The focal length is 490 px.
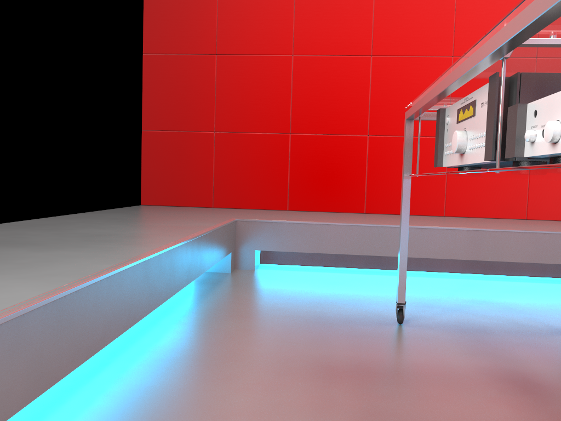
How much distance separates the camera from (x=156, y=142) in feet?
10.6

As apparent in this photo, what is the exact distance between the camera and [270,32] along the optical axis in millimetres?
3121

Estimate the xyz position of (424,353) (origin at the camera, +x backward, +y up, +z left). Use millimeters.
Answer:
(-1301, -384, -385)

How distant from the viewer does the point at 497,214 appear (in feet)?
10.0

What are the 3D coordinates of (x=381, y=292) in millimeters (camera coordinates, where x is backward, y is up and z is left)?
(-2014, -339, -417)

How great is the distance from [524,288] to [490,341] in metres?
0.90

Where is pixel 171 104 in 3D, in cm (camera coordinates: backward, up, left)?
(-321, 70, 72)

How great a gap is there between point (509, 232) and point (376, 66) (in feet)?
4.48

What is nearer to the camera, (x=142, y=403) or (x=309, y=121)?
(x=142, y=403)

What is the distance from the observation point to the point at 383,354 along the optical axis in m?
1.28

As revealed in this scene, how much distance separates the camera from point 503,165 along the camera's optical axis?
1.00 meters

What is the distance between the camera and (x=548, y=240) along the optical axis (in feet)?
7.45

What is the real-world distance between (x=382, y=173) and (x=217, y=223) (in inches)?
53.6

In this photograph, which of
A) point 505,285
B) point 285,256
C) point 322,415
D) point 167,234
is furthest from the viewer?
point 285,256

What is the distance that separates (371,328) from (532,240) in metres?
1.20

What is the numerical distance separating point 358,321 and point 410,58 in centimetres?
204

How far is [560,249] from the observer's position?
7.43ft

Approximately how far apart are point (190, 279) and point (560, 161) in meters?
1.20

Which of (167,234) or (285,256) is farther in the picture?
(285,256)

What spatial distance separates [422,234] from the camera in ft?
7.62

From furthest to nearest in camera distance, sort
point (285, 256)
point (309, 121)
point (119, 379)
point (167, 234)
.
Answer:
point (309, 121) > point (285, 256) > point (167, 234) > point (119, 379)

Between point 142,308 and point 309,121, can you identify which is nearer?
point 142,308

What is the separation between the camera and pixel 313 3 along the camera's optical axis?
3.08 meters
